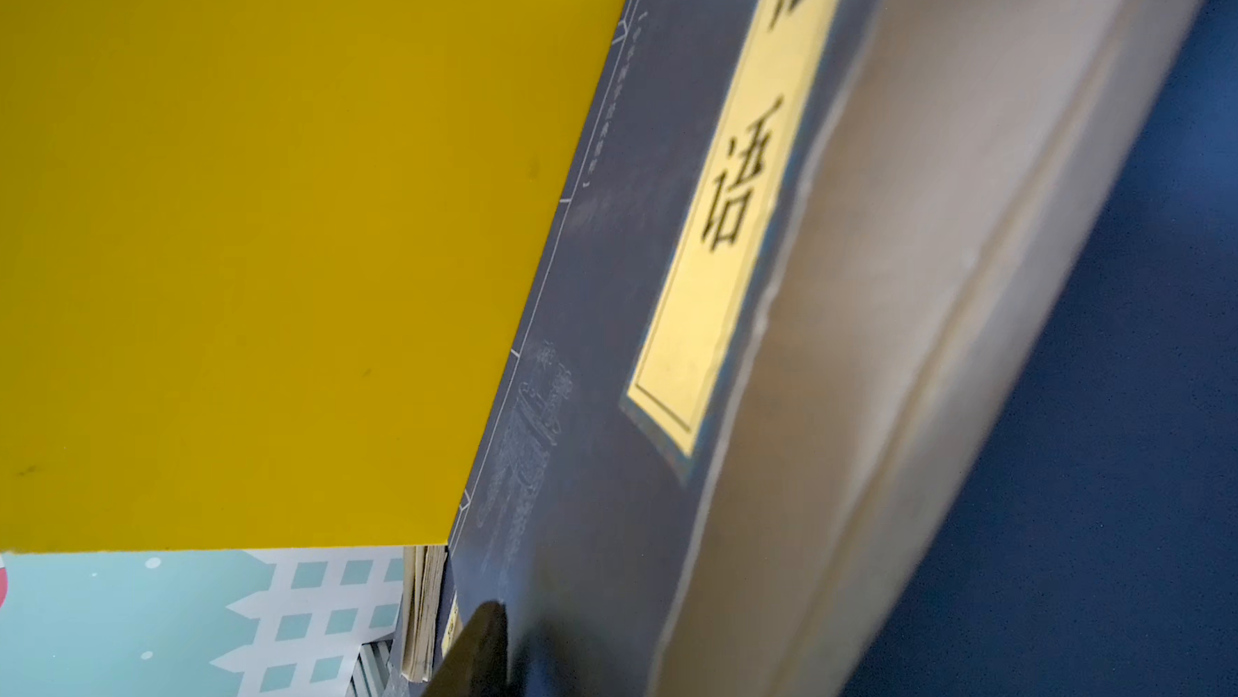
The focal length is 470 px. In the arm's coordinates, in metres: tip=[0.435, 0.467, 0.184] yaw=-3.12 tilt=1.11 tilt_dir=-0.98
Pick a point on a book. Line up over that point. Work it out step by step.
Book: pixel (716, 615)
Spot straight below the gripper: (586, 634)
Gap right in the picture ≈ 0.044 m
Gap up in the picture ≈ 0.006 m
Picture right, in the arm's axes = (cos(yaw), sin(yaw)) = (cos(-3.12), sin(-3.12)) = (-1.000, -0.022)
Picture up, in the arm's axes = (-sin(yaw), cos(yaw)) = (0.022, -1.000)
Move = gap right × picture right + gap up × picture up = 0.044 × (-1.000, -0.022) + 0.006 × (0.022, -1.000) = (-0.044, -0.007) m
New position = tip + move = (0.435, 0.467) + (-0.044, -0.007) = (0.391, 0.460) m
Distance to move = √((-0.044)² + (-0.007)²) = 0.045 m
Already lined up (within 0.02 m)? 0.045 ≥ 0.02, so no
